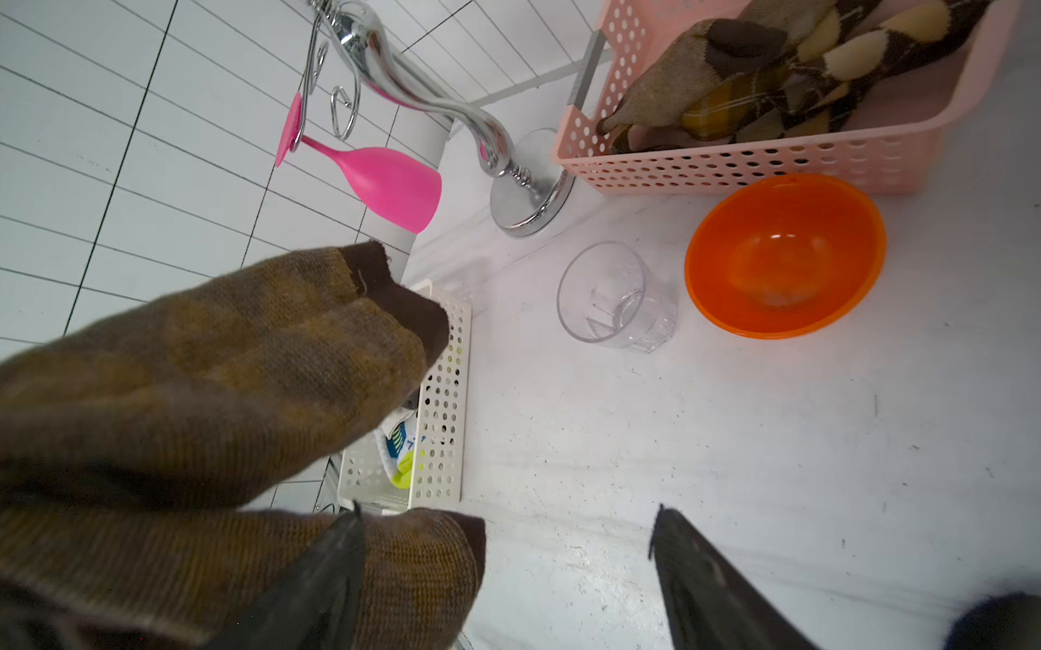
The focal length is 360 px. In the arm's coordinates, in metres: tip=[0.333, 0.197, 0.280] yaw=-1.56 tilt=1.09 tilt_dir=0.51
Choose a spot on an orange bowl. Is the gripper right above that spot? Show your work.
Orange bowl: pixel (782, 253)
Spot straight below the gripper: (742, 516)
Offset right in the image: about 0.073 m
Offset up in the image: about 0.172 m
Image right, in the arm's axes = (cos(yaw), sin(yaw)) = (cos(-1.56), sin(-1.56)) = (0.011, -1.000)
Image up, in the arm's axes = (-sin(yaw), cos(yaw)) = (1.000, 0.011)
Move = offset right * image right + offset up * image up = 0.073 * (0.011, -1.000) + 0.172 * (1.000, 0.011) = (0.173, -0.071) m
Goal = tip + move = (0.333, 0.197) + (0.173, -0.071) = (0.506, 0.126) m
Length of the move = sqrt(0.173^2 + (-0.071)^2) = 0.187 m
Lined up (within 0.02 m)? 0.187 >= 0.02, so no
